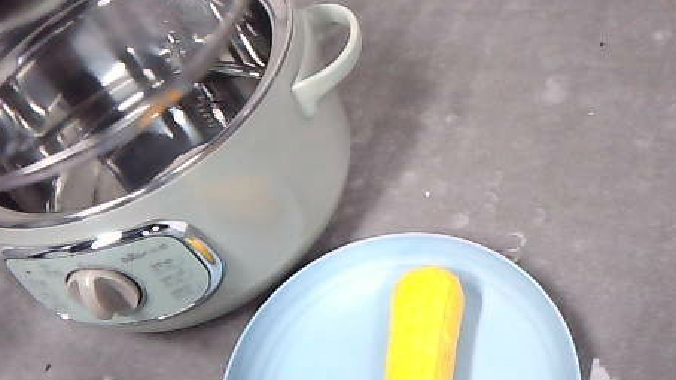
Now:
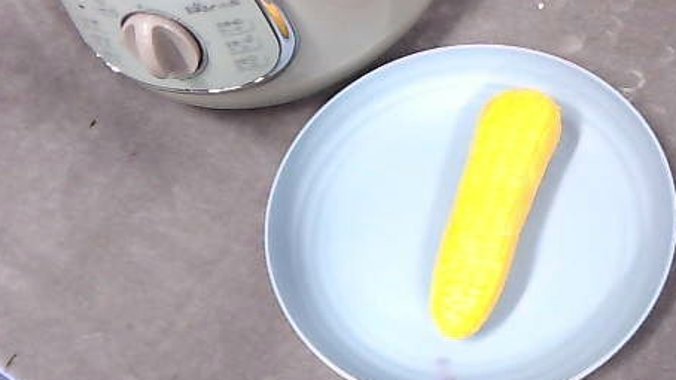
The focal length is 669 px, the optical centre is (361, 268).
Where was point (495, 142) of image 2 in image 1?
[409, 317]
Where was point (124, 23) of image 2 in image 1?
[68, 279]
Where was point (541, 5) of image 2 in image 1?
[427, 193]
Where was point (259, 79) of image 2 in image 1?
[195, 302]
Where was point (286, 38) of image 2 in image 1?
[213, 263]
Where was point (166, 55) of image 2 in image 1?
[108, 300]
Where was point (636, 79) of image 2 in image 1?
[518, 240]
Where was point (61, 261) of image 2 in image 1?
out of view
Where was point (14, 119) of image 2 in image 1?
out of view
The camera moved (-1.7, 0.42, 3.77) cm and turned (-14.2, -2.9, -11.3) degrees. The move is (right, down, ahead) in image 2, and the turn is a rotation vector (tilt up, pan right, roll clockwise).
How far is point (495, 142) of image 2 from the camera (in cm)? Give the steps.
Match in image 1: (409, 317)
Lens distortion: small
Without the rotation = (409, 317) rotated by (14.2, 2.9, 11.3) degrees = (450, 163)
Disparity in x = 450 - 495 = -45 px
Pixels from centre = 450 - 361 = 89 px
Depth = (focal length * move right - pixels from centre * move ahead) / disparity = (669 * (-1.7) - 89 * 3.77) / (-45) = (-1137.3 - 335.53) / (-45) = -1472.83 / (-45) = 32.7 cm
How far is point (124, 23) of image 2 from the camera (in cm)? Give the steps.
Match in image 1: (68, 279)
Lens distortion: small
Without the rotation = (68, 279) rotated by (14.2, 2.9, 11.3) degrees = (117, 57)
Disparity in y = 57 - 23 = 34 px
Pixels from centre = 57 - 268 = -211 px
Depth = (focal length * move down - pixels from centre * move ahead) / disparity = (669 * 0.42 - (-211) * 3.77) / 34 = (280.98 - (-795.47)) / 34 = 1076.45 / 34 = 31.7 cm
